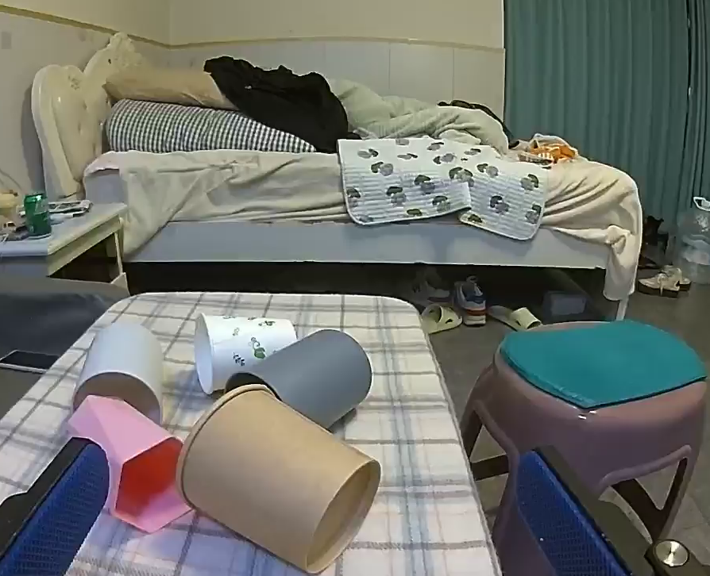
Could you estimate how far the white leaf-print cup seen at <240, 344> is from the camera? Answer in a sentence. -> It's about 403 millimeters away.
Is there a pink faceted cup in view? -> yes
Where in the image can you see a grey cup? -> <316, 378>
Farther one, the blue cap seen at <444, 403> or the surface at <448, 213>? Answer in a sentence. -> I can't see the blue cap here.
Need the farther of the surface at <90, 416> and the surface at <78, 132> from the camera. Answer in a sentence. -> The more distant is the surface at <78, 132>.
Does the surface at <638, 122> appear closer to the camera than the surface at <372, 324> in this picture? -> no
